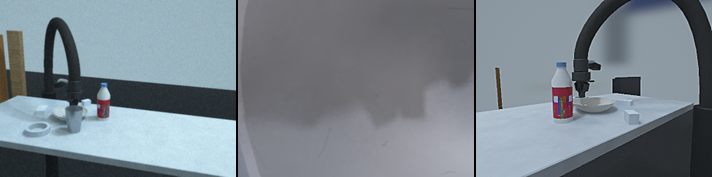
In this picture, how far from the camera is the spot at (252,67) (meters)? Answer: 0.14m
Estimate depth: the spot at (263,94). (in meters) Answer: 0.14m
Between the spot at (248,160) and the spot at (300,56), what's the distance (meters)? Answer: 0.03m
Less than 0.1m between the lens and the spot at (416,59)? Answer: no
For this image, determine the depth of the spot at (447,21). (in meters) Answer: 0.16m
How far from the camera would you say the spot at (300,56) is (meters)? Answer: 0.15m
